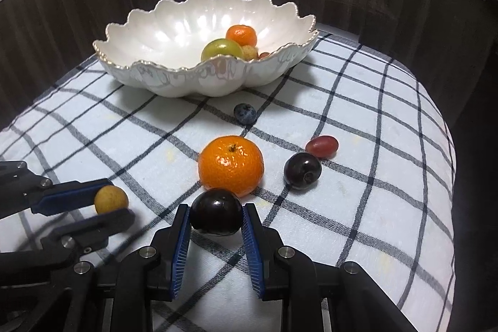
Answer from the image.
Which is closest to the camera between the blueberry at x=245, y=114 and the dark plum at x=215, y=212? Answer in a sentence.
In this photo, of the blueberry at x=245, y=114 and the dark plum at x=215, y=212, the one closer to the camera is the dark plum.
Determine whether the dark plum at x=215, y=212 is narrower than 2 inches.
yes
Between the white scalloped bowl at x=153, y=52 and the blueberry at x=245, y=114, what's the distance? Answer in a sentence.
The white scalloped bowl at x=153, y=52 and the blueberry at x=245, y=114 are 7.9 inches apart.
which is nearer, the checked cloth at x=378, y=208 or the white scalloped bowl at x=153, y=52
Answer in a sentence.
Of the white scalloped bowl at x=153, y=52 and the checked cloth at x=378, y=208, the one nearer the lens is the checked cloth.
